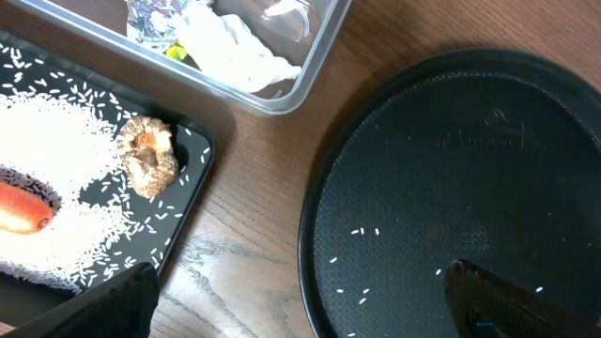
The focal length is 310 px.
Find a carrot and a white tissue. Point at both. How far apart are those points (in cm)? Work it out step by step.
Carrot: at (25, 212), depth ≈ 22.7 cm
White tissue: at (235, 60), depth ≈ 24.5 cm
Offset in the image plane ≈ 19.6 cm
Depth offset = 24.5 - 22.7 = 1.8 cm
Total distance = √(offset in the image plane² + depth offset²) = √(19.6² + 1.8²) = 19.7 cm
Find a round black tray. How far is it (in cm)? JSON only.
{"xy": [457, 170], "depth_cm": 29.1}
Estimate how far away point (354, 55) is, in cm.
28.3
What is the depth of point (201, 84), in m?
0.264
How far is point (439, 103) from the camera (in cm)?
28.9
